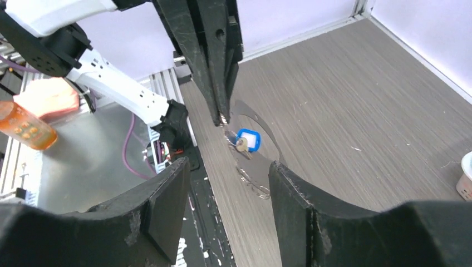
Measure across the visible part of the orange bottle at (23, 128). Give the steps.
True size ≈ 8.2 cm
Opposite edges: (17, 140), (32, 113)
Size in pixels = √((32 - 17)² + (140 - 113)²) = 31 px
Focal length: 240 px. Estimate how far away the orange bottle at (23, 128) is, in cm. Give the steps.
Distance = focal length · true size / size in pixels = 240 · 8.2 / 31 = 63.5 cm
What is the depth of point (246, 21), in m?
0.800
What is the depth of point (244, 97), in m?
0.736
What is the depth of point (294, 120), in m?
0.666
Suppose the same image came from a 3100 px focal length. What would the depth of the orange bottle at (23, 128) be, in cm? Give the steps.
Distance = focal length · true size / size in pixels = 3100 · 8.2 / 31 = 820.0 cm
